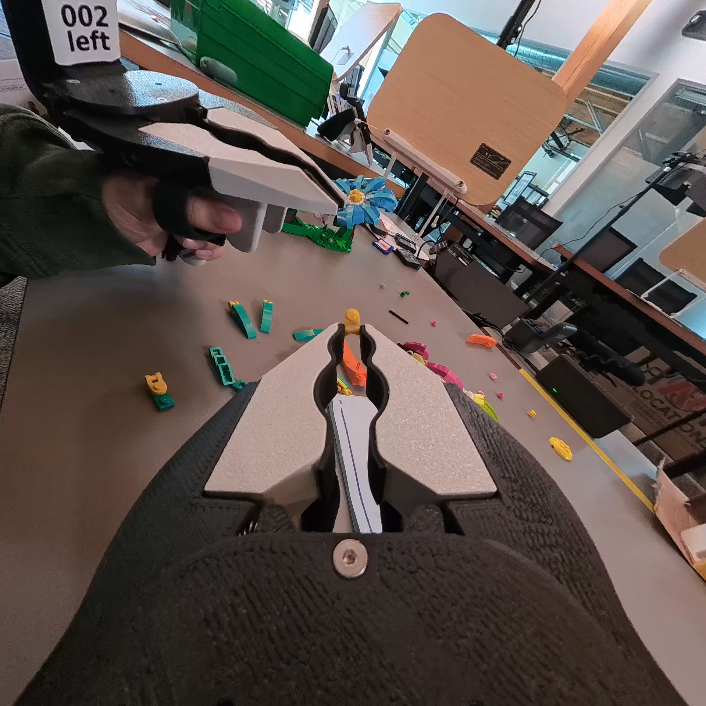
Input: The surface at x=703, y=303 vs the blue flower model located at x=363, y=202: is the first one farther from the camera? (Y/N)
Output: Y
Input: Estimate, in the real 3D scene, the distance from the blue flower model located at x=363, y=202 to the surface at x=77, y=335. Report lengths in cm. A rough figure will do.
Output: 40cm
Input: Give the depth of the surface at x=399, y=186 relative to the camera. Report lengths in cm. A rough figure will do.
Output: 87cm
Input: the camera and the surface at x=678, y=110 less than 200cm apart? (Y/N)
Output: N
